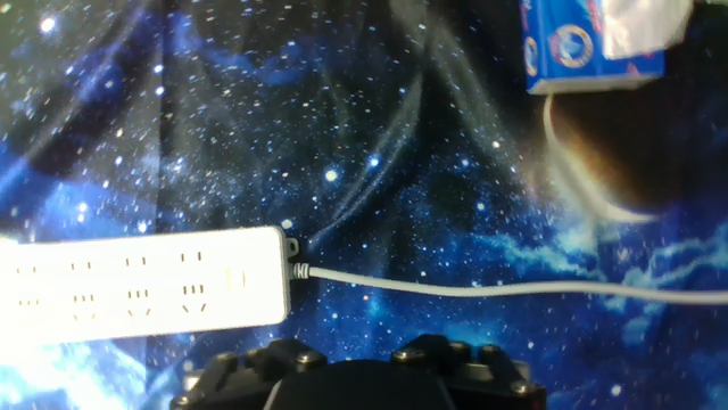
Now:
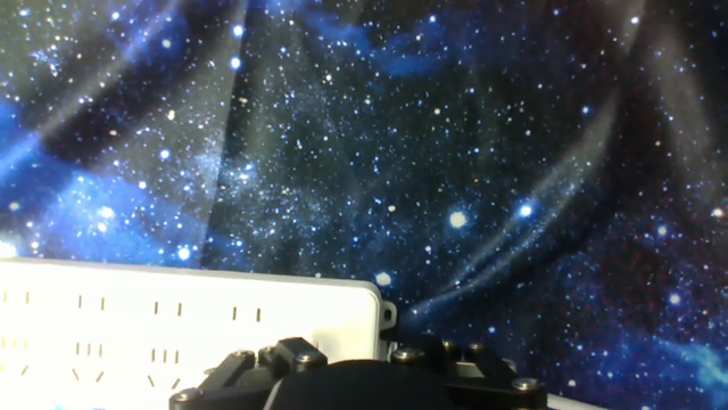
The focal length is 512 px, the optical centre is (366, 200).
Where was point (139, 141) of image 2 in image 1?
[99, 154]
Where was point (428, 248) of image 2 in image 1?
[314, 198]
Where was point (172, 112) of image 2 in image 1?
[119, 131]
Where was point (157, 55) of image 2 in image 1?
[103, 93]
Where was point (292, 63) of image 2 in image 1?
[200, 85]
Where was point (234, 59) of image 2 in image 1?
[159, 88]
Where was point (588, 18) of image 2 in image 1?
[394, 30]
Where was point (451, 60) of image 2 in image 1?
[309, 69]
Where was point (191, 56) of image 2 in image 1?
[128, 91]
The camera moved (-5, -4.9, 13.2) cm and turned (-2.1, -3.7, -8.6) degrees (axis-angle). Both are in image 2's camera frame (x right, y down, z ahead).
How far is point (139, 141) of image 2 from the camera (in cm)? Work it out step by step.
In image 1: (99, 154)
Lens distortion: small
With the camera's turn undone = (99, 154) rotated by (2.1, 3.7, 8.6) degrees = (149, 101)
Parallax in y = 101 - 141 = -40 px
Pixels from centre = 101 - 200 = -99 px
Depth = (focal length × move down - pixels from centre × move ahead) / parallax = (512 × (-4.9) - (-99) × 13.2) / (-40) = (-2508.8 - (-1306.8)) / (-40) = -1202 / (-40) = 30.1 cm
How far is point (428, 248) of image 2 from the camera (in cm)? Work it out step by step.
In image 1: (314, 198)
Lens distortion: small
With the camera's turn undone = (314, 198) rotated by (2.1, 3.7, 8.6) degrees = (349, 174)
Parallax in x = 349 - 428 = -79 px
Pixels from centre = 349 - 366 = -17 px
Depth = (focal length × move right - pixels from centre × move ahead) / parallax = (512 × (-5) - (-17) × 13.2) / (-79) = (-2560 - (-224.4)) / (-79) = -2335.6 / (-79) = 29.6 cm
